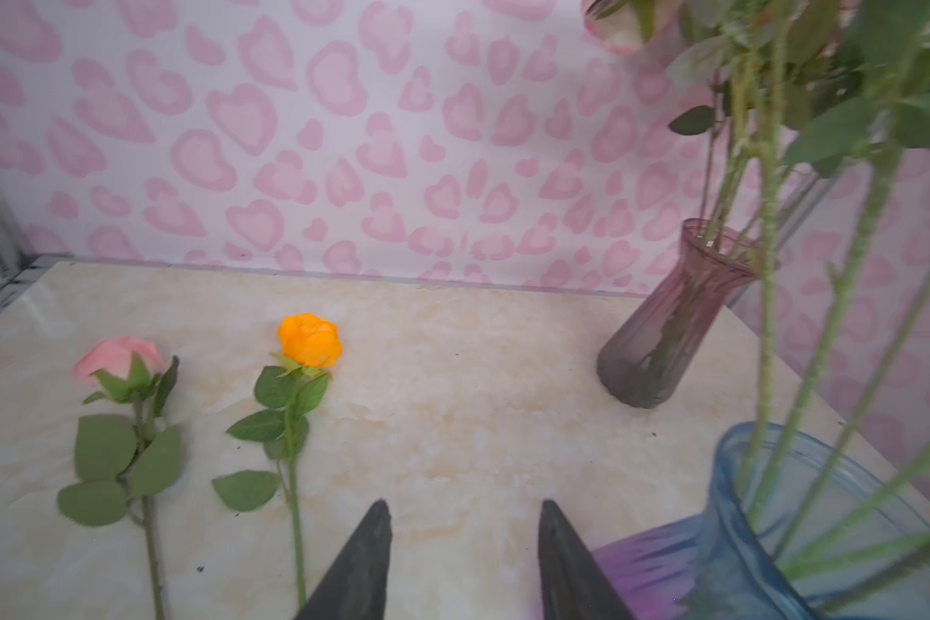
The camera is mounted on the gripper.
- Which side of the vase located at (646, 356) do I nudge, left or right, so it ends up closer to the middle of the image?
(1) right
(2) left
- 1
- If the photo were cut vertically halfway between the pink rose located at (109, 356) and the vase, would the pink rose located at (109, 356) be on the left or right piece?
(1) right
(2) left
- 2
